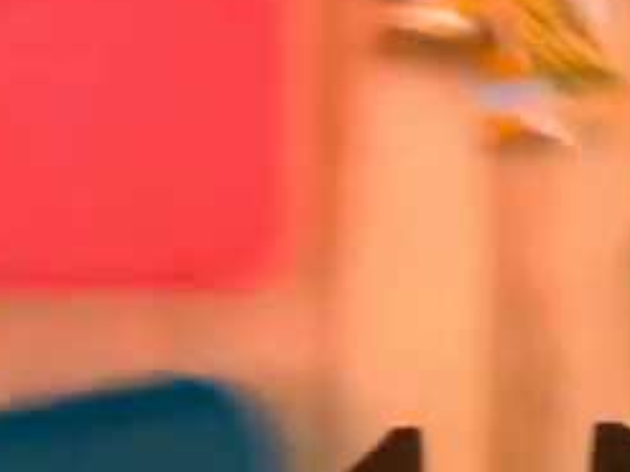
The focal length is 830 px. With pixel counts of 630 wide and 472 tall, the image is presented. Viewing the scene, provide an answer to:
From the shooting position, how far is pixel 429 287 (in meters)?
0.235

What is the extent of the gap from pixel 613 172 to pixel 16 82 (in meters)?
0.177

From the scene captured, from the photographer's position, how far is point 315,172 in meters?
0.244

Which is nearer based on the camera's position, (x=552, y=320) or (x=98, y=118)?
(x=552, y=320)

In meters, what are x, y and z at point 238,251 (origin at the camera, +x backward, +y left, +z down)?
(-0.245, 0.021, 0.005)

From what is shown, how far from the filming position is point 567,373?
0.741 ft

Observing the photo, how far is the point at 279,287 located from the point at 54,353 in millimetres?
69

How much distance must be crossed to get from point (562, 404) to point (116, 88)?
0.159 metres

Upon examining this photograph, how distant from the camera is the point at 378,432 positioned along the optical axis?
0.233 m

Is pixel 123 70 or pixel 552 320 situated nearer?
pixel 552 320

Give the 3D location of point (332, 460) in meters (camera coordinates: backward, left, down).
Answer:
(-0.234, -0.005, 0.064)

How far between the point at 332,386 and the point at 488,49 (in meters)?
0.105

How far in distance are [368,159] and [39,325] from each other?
0.353ft

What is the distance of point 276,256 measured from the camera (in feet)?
0.797

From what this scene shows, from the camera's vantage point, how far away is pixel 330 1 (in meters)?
0.249

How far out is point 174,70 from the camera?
25.4 centimetres

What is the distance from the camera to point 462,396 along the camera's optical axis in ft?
0.754

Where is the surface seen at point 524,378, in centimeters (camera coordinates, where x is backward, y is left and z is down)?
(-22.8, -6.0, 4.1)

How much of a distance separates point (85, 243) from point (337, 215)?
0.074 metres

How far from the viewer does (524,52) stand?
22.4 centimetres
